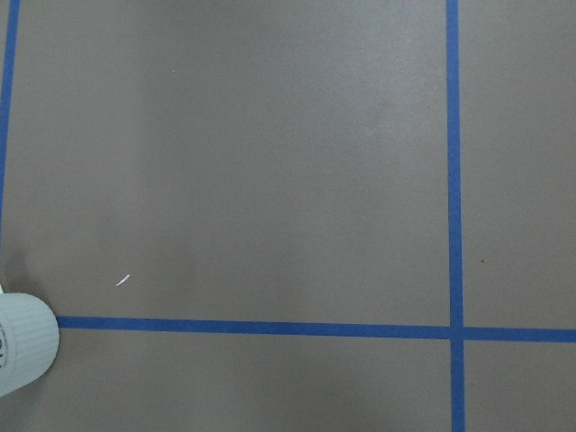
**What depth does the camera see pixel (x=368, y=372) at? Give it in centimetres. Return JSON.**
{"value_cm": 33.0}

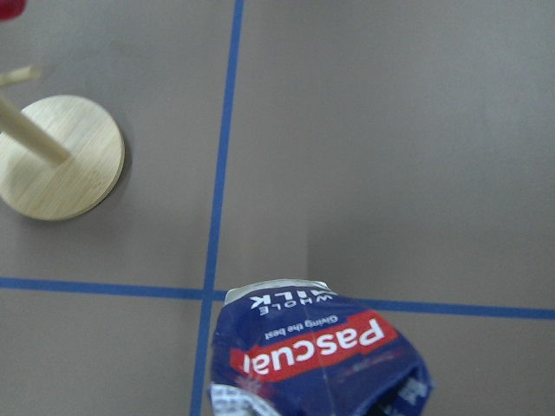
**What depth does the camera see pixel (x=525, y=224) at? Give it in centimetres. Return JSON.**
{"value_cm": 42.8}

